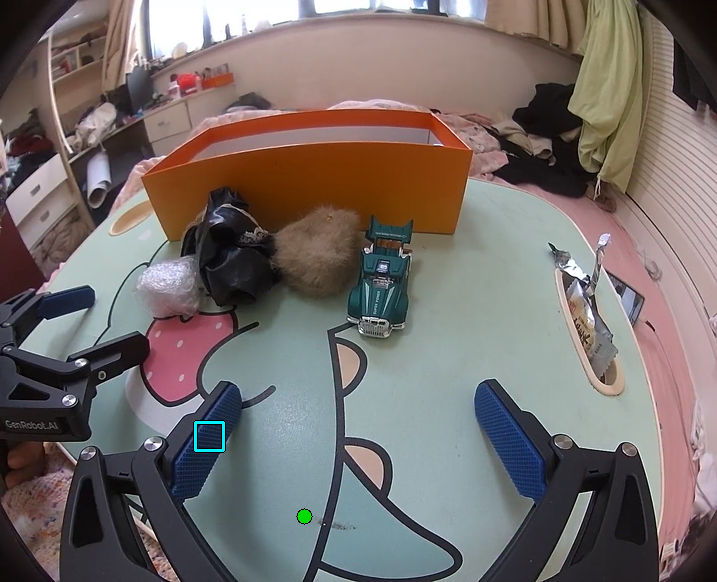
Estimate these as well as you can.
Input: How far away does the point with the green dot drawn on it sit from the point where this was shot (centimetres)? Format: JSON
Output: {"estimate_cm": 8.9}
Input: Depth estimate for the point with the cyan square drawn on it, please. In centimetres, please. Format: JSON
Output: {"estimate_cm": 8.2}
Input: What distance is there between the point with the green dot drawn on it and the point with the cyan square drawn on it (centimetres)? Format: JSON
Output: {"estimate_cm": 5.2}
